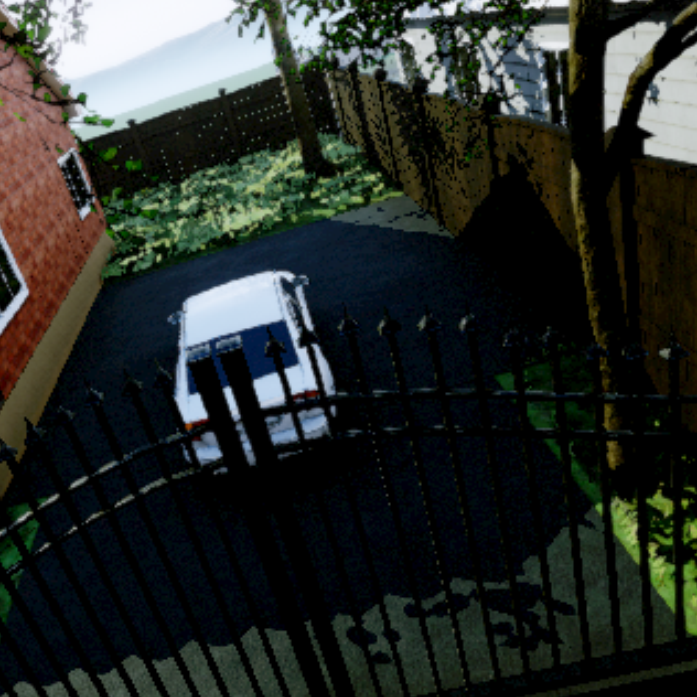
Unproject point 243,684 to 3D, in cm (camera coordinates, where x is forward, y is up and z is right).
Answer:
(516, -255, -81)

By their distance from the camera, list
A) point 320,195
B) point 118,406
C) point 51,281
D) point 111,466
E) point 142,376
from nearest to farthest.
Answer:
1. point 111,466
2. point 118,406
3. point 142,376
4. point 51,281
5. point 320,195

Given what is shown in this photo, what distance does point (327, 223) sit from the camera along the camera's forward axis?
15.4 meters

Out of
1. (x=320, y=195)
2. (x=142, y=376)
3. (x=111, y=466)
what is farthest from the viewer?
(x=320, y=195)

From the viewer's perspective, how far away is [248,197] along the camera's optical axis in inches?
762

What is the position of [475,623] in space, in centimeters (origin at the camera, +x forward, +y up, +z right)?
(534, -203, 89)

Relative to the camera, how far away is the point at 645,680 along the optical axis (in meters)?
4.77

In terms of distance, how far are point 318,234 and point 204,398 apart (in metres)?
11.7

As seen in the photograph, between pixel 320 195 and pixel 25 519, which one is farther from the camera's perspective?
pixel 320 195

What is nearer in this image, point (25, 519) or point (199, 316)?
point (25, 519)

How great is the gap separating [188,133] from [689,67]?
1896 centimetres

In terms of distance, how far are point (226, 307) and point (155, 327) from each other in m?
4.70

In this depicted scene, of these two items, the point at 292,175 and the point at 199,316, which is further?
the point at 292,175

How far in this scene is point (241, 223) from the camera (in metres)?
16.7

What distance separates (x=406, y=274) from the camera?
11.7 meters

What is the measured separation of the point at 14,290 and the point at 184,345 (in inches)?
178

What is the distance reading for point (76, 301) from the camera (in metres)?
13.4

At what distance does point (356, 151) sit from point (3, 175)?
39.9ft

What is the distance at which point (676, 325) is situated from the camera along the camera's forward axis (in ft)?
21.0

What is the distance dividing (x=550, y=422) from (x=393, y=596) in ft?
8.52

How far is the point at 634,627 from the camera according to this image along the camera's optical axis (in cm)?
512

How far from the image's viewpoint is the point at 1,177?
11217mm

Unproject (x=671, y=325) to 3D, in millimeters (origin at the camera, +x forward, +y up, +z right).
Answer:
(6469, 174, 2598)
